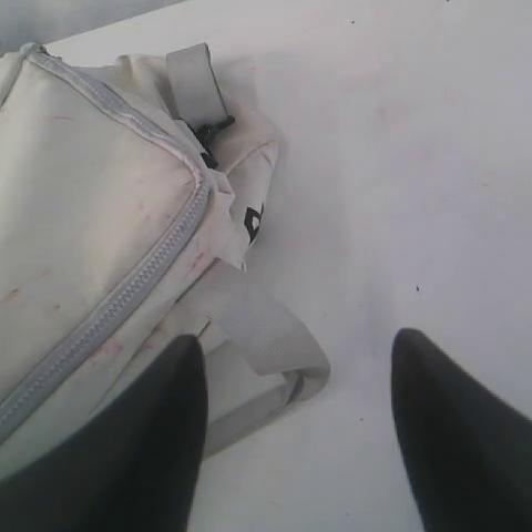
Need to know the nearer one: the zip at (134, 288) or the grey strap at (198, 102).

The zip.

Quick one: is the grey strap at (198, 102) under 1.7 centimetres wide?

Nope.

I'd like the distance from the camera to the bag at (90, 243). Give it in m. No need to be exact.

0.31 metres.

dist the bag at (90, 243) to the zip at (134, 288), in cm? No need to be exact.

4 centimetres.

